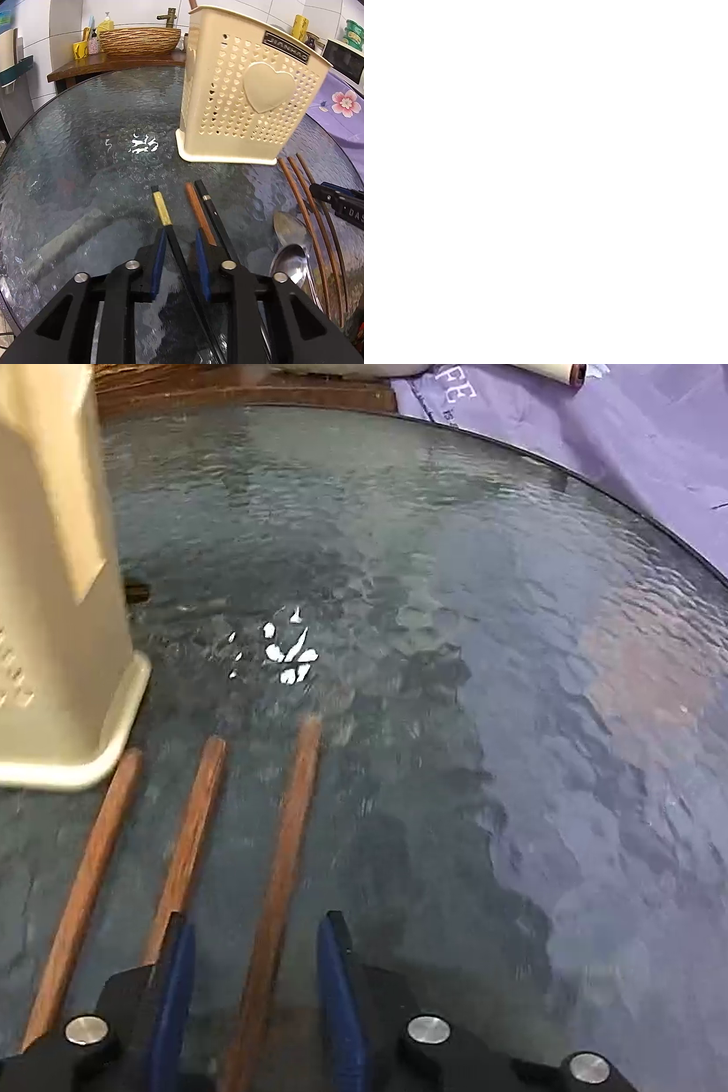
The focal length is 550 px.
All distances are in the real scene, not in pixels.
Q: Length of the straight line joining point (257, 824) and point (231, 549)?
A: 16.4 centimeters
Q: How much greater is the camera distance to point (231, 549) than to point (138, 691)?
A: 8.3 centimeters
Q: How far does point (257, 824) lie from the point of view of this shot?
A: 15.0 centimeters
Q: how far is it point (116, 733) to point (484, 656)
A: 14.0 centimeters
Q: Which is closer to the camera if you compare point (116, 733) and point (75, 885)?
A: point (75, 885)
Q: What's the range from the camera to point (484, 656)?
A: 21.3 centimeters
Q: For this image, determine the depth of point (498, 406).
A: 56.3 centimeters
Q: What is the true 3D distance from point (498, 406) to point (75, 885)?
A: 66.4 centimeters
